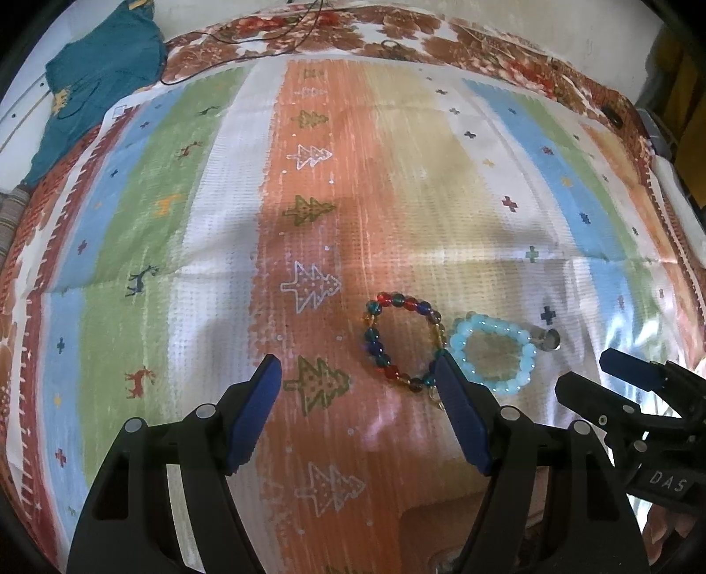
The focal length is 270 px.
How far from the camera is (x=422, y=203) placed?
220 mm

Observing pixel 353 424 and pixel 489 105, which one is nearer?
pixel 353 424

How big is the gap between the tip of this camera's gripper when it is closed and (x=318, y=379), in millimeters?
45

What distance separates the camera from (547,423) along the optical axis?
157 mm

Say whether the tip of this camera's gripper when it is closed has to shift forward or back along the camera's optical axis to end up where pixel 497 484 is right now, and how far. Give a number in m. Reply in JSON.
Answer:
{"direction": "back", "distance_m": 0.083}

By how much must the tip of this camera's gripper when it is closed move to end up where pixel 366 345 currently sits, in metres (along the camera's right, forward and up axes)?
(0.006, 0.044, 0.000)

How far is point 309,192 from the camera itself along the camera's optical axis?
217 millimetres

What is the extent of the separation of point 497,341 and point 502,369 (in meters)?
0.02

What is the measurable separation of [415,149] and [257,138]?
0.546 feet

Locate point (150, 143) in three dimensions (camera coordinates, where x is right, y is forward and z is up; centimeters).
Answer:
(-27.7, 24.0, 19.8)

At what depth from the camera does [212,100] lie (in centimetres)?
27.2

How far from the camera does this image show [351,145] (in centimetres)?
24.4

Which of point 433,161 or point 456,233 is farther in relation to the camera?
point 433,161

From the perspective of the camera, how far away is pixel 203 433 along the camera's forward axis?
64mm

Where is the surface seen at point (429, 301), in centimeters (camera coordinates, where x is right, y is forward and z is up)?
(5.1, 18.8, -0.7)

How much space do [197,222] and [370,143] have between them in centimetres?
18.2

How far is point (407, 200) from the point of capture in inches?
8.70

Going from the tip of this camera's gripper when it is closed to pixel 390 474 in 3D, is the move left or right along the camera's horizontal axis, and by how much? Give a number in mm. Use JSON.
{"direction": "right", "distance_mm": 21}

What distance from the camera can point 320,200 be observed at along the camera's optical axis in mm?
214

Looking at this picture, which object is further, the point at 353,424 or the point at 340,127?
the point at 340,127

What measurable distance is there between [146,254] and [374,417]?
224 millimetres

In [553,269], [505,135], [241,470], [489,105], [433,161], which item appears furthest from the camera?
[489,105]

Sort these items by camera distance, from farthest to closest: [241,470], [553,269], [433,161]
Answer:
[433,161], [553,269], [241,470]

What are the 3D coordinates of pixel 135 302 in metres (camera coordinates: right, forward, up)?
(-0.178, 0.163, -0.009)

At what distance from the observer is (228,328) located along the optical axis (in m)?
0.17

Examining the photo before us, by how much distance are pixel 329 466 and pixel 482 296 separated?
16.0 cm

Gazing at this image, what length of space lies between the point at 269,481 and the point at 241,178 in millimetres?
242
